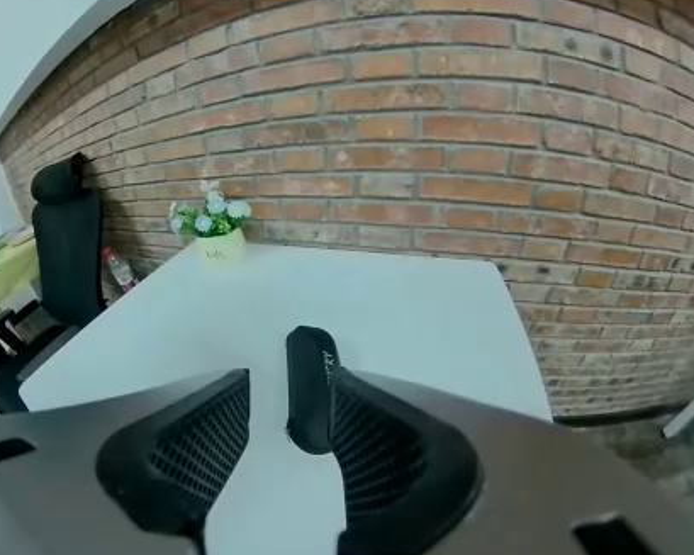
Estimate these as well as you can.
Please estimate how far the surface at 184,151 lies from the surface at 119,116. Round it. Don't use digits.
Thirty centimetres
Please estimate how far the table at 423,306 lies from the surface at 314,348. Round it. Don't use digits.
Twenty-four centimetres
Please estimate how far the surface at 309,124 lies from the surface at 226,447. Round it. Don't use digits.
Fifty-four centimetres
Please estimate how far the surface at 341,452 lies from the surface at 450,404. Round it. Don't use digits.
Five centimetres
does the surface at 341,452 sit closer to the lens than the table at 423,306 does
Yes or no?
Yes
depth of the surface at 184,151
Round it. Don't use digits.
Fifty-four centimetres
